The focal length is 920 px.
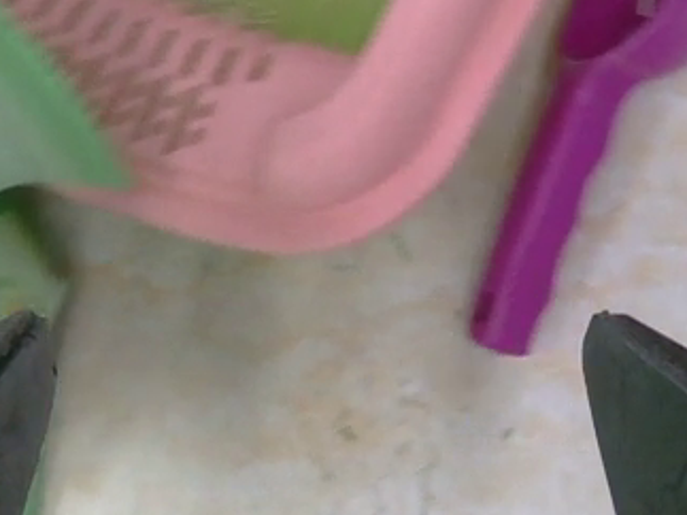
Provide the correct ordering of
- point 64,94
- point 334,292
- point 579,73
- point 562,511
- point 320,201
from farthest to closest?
point 334,292 > point 562,511 > point 579,73 > point 320,201 > point 64,94

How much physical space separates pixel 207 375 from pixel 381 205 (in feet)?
0.444

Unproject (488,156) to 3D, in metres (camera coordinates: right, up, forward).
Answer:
(0.060, 0.042, 0.377)

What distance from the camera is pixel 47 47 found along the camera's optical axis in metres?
0.318

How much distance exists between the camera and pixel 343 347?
381 mm

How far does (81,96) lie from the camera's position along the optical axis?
1.022ft

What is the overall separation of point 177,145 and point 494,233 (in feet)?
0.454

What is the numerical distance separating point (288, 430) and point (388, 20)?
18.0 cm

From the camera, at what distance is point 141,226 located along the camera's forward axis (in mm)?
405

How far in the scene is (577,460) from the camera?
1.172ft

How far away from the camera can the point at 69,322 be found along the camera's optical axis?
0.407m

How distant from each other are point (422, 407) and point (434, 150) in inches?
4.80

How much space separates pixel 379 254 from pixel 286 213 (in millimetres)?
94

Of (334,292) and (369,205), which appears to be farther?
(334,292)

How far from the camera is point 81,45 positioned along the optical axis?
0.317 metres

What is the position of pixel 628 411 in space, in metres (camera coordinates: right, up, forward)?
(0.040, -0.022, 0.131)

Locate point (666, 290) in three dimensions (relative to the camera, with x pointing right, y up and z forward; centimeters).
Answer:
(12.6, -1.3, 35.7)

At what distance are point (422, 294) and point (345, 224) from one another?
89 mm

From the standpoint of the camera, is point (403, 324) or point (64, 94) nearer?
point (64, 94)

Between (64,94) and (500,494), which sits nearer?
(64,94)

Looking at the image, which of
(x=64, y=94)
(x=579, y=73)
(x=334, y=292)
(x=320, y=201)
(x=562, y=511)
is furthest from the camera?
(x=334, y=292)

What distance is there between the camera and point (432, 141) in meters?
0.294

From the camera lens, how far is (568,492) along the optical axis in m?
0.357
